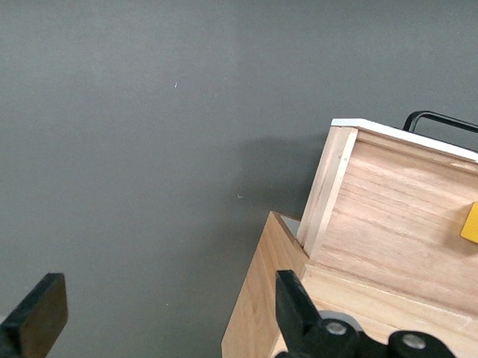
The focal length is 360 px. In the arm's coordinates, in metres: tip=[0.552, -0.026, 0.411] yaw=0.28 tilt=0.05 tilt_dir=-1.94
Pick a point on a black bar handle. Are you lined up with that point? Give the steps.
Black bar handle: pixel (422, 113)
Where the gripper would land: (197, 163)
Offset right in the image ~ 0.268 m
Offset up in the image ~ 0.077 m
Image right, in the arm's axes = (cos(yaw), sin(yaw)) = (cos(0.28), sin(0.28)) = (0.961, 0.276)
Image up, in the arm's axes = (-sin(yaw), cos(yaw)) = (-0.276, 0.961)
Move = offset right * image right + offset up * image up = 0.268 * (0.961, 0.276) + 0.077 * (-0.276, 0.961) = (0.236, 0.148) m
New position = tip + move = (0.552, -0.026) + (0.236, 0.148) = (0.788, 0.122) m
Length of the move = sqrt(0.236**2 + 0.148**2) = 0.279 m
Lined up (within 0.02 m)? 0.279 >= 0.02, so no
